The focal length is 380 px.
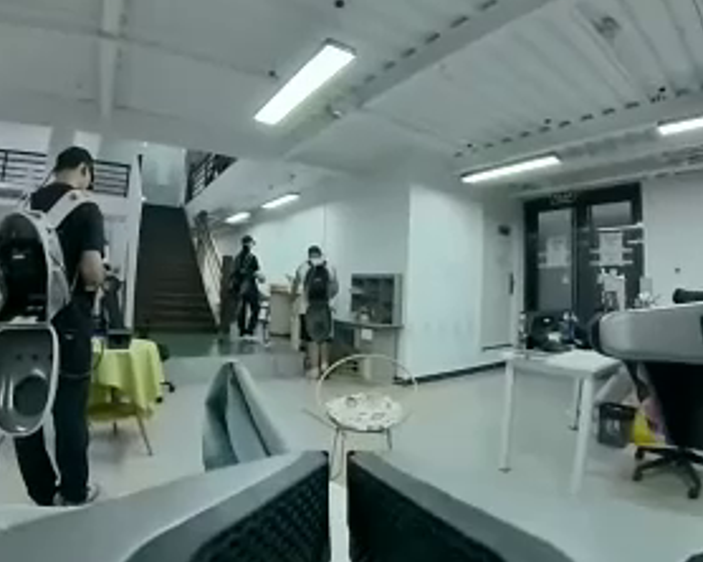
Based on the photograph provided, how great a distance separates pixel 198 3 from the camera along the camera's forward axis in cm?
200.4

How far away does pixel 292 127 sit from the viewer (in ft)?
13.420

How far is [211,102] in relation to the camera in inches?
134.97

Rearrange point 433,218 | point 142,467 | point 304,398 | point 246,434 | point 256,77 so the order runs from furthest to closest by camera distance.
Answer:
point 433,218
point 304,398
point 256,77
point 142,467
point 246,434

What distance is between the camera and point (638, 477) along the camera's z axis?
1912 millimetres

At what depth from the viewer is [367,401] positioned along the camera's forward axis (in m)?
2.139

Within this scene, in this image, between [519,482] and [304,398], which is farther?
[304,398]

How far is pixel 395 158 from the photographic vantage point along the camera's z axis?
4.655m

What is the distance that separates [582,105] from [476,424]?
309.3 cm

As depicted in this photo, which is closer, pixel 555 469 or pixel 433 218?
pixel 555 469

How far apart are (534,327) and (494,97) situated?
212.6 centimetres

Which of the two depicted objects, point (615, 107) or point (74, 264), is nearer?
point (74, 264)

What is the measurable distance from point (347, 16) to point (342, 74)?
2.443 ft

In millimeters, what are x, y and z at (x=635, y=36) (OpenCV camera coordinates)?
(1998, -1676, 2010)

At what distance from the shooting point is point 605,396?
9.572 ft

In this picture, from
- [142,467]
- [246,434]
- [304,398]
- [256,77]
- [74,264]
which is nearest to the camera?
[246,434]

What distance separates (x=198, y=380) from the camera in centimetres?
395.1

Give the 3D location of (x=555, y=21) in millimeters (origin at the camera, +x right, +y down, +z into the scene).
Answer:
(1348, -1686, 2026)

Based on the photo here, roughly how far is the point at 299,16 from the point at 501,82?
1756 millimetres

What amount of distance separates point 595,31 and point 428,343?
11.803ft

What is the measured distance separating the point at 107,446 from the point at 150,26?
9.541ft

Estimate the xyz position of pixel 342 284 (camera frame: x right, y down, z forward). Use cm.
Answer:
(-12.5, 5.5, 531.4)

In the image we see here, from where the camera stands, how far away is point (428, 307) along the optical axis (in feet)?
15.088
